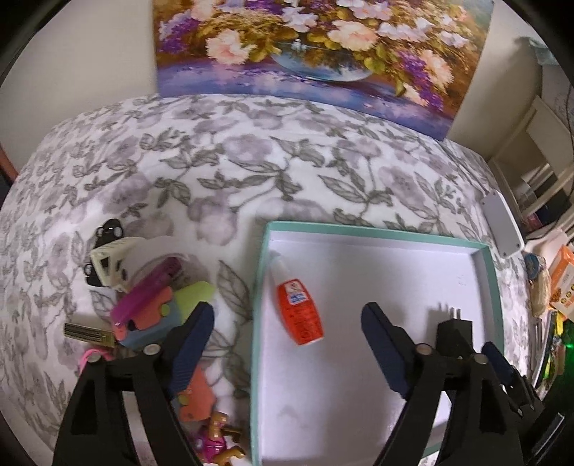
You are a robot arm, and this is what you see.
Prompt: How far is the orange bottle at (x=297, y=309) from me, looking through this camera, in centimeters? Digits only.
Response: 16.1

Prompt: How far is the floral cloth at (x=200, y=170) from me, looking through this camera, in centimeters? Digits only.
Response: 23.6

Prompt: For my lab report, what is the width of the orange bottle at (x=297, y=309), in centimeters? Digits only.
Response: 2.6

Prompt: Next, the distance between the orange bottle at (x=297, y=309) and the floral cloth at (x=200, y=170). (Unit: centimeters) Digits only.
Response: 19.1

